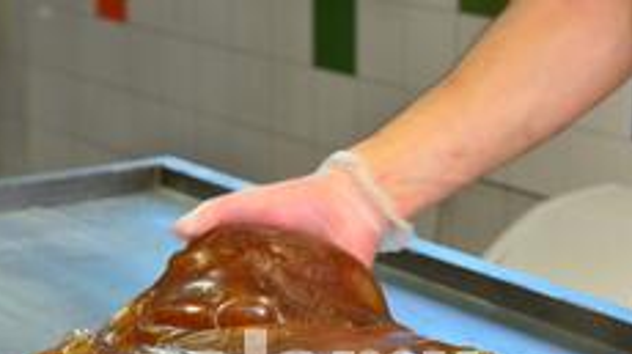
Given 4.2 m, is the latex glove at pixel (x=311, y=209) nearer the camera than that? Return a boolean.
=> true
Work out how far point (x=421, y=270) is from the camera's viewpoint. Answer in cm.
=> 194.4 cm
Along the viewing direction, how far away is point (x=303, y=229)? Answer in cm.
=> 179.8 cm
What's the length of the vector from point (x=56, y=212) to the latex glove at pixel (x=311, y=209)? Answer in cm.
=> 38.0 cm
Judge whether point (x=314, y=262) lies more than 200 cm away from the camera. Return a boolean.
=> false
